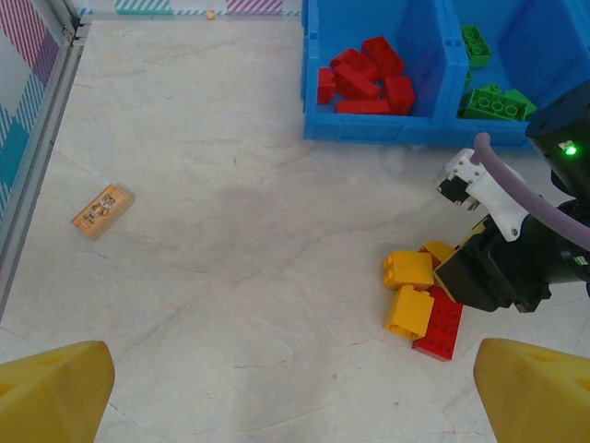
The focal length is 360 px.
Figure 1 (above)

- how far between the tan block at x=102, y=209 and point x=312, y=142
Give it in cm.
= 25.4
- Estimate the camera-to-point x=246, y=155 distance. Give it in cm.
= 44.1
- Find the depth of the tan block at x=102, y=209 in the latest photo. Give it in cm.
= 38.8
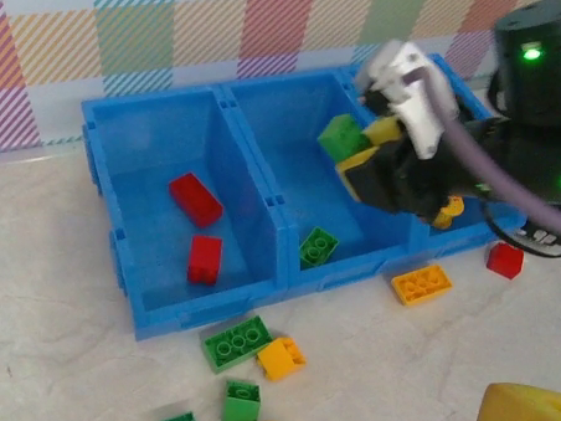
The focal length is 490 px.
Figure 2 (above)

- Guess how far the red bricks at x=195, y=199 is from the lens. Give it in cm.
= 55.6
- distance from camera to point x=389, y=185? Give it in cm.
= 40.1
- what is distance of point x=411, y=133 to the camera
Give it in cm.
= 36.8
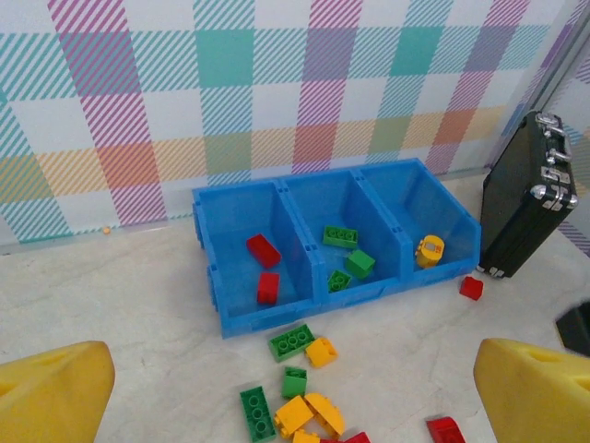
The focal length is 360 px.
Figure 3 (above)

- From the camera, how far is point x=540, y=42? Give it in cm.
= 74.7
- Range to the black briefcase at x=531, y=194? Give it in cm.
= 55.3
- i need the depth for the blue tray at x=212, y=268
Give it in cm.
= 51.2
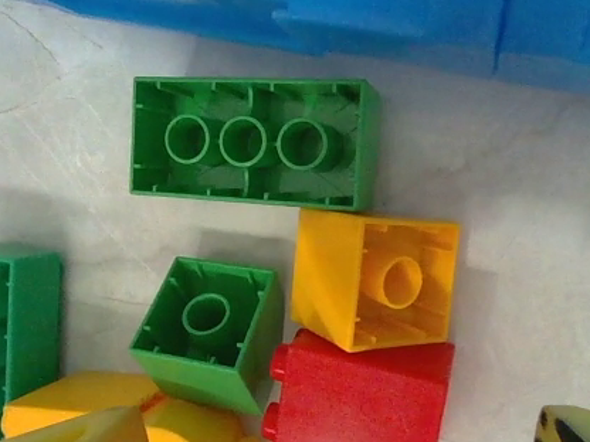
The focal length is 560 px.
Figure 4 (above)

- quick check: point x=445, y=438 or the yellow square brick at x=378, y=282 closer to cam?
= yellow square brick at x=378, y=282
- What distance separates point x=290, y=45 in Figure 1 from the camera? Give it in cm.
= 52.7
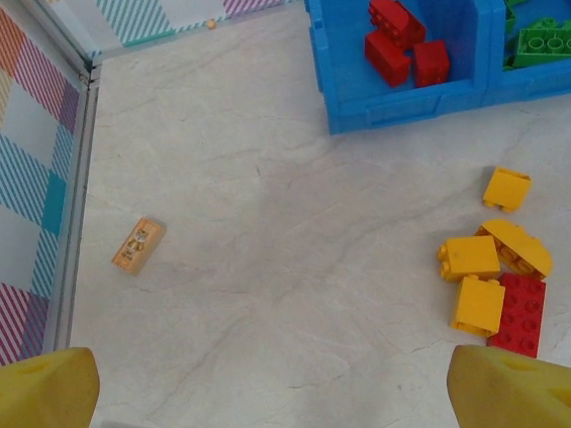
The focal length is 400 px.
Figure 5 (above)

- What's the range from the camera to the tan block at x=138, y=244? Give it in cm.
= 42.4
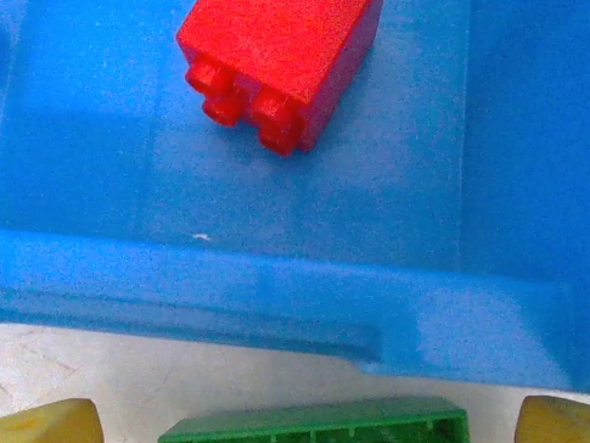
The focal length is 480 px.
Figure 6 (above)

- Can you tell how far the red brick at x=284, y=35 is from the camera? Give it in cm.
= 9.9
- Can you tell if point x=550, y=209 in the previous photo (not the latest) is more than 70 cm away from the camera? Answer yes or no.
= No.
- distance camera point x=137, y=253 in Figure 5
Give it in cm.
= 42.0
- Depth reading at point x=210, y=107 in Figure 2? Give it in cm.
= 54.8
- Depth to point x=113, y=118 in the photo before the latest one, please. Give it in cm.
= 53.5
